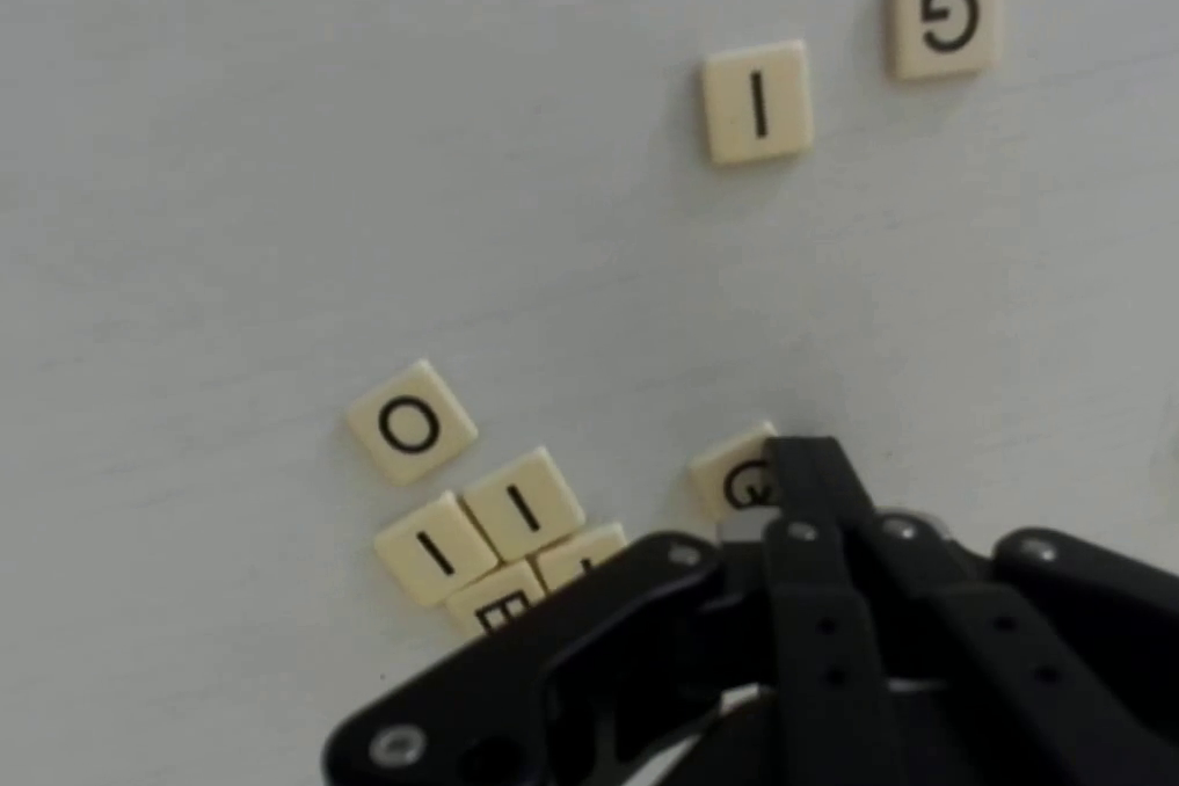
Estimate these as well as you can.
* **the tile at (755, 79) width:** 2 centimetres.
